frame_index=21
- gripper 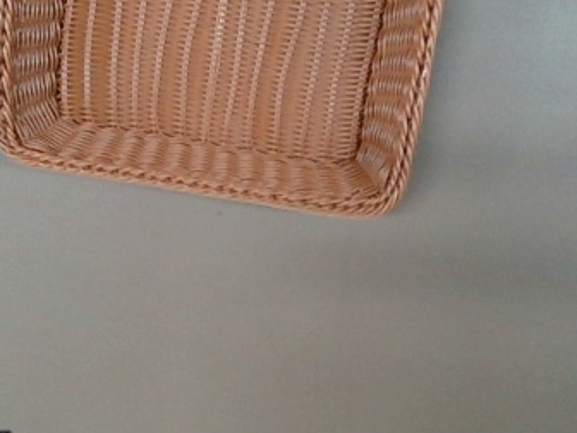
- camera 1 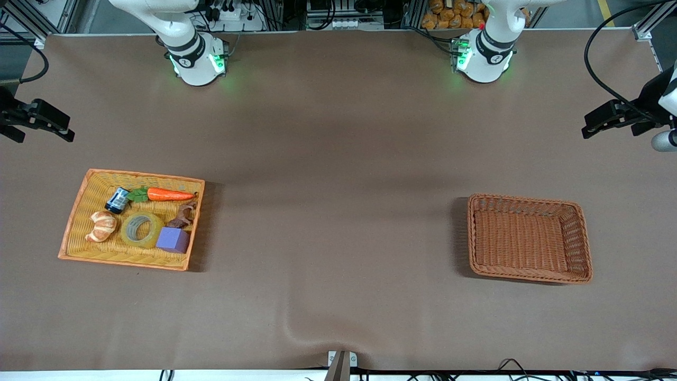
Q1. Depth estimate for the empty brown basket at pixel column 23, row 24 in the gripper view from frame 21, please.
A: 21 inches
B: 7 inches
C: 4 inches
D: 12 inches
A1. A

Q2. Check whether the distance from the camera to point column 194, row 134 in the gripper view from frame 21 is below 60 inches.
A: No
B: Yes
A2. B

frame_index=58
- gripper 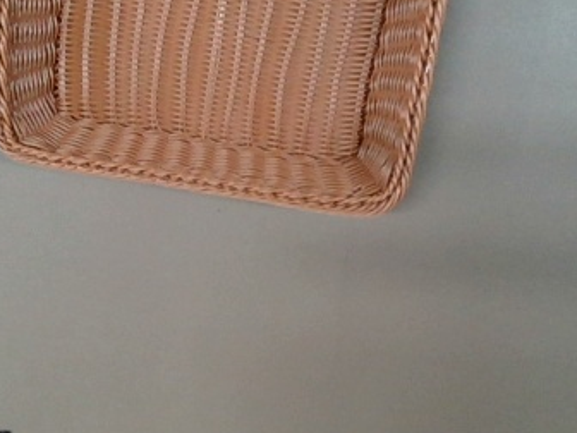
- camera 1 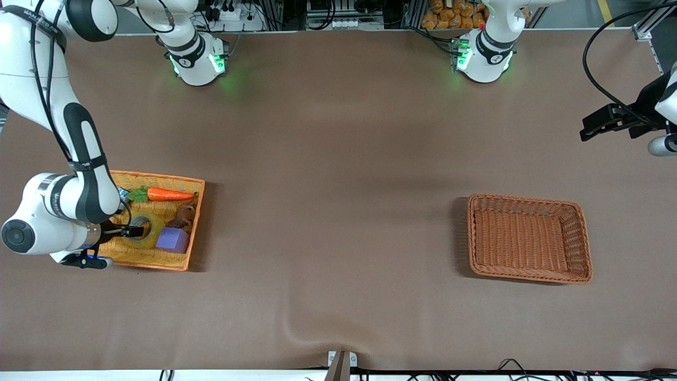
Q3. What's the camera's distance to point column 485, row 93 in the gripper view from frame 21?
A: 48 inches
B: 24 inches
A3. B

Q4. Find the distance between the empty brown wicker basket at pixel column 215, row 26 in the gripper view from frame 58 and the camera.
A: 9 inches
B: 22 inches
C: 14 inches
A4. B

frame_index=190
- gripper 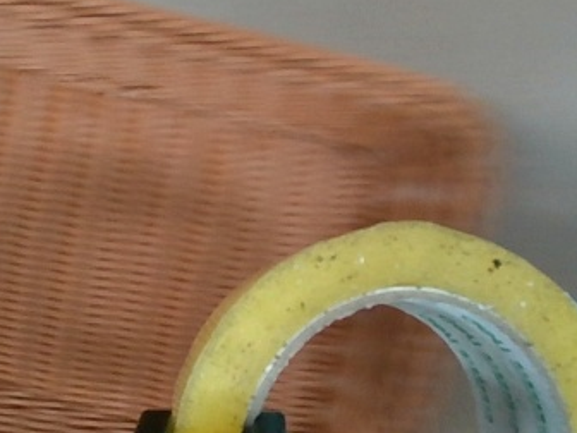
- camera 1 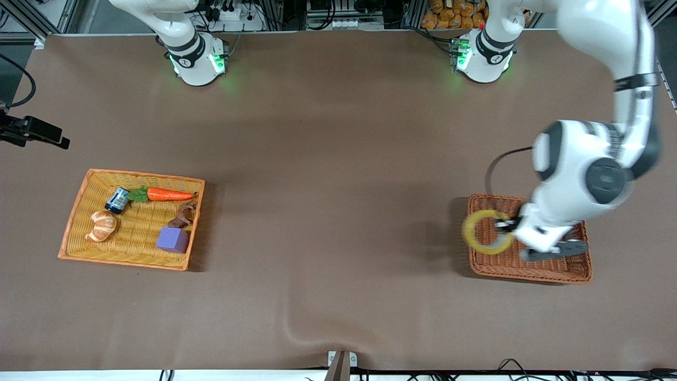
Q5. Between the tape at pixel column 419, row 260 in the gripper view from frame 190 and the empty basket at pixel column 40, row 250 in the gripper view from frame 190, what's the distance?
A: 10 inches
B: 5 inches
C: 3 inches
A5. A

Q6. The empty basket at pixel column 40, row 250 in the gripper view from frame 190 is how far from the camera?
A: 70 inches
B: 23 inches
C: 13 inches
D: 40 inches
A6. C

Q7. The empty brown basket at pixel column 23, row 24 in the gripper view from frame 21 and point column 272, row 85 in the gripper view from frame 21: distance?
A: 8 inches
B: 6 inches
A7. A

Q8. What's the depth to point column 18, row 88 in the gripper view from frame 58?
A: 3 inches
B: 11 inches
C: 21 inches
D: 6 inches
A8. C

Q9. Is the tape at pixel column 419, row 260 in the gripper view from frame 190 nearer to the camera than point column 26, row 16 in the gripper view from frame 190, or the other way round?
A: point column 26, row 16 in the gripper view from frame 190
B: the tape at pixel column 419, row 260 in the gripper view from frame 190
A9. B

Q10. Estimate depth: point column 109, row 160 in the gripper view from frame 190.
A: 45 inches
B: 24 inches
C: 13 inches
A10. C

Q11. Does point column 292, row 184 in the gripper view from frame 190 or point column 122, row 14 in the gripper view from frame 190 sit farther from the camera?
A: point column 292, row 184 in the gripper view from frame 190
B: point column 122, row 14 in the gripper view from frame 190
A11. A

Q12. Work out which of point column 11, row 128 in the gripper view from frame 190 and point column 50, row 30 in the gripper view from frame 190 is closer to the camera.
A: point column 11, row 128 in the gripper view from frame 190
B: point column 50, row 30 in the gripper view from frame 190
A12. B

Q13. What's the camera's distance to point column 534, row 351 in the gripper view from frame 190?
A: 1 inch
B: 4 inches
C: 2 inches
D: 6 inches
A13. D

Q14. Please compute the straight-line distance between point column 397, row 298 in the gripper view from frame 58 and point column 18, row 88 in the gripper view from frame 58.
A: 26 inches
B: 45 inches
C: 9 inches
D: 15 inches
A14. D

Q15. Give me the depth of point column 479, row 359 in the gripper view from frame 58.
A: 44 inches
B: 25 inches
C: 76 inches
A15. B

